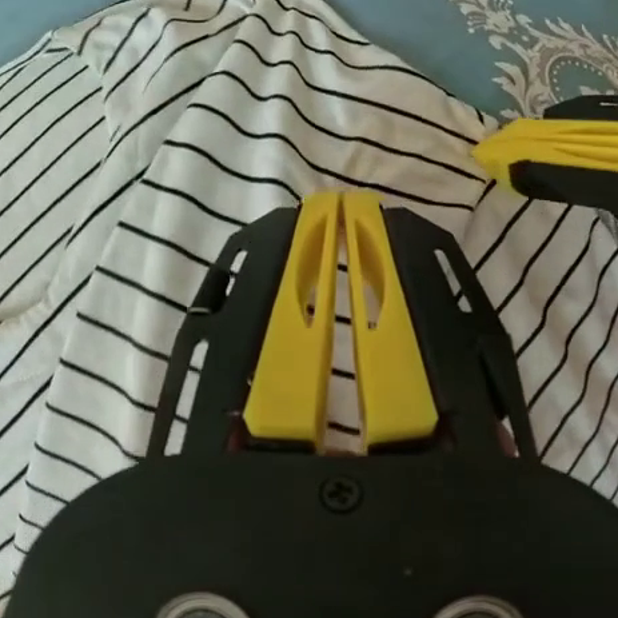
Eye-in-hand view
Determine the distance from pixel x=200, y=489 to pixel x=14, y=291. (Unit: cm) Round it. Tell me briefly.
Around 21 centimetres, point to point.

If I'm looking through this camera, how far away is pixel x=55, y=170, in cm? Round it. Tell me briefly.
Roughly 20 centimetres.

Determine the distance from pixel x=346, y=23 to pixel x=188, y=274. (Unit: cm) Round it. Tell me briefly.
Estimated: 20 centimetres.

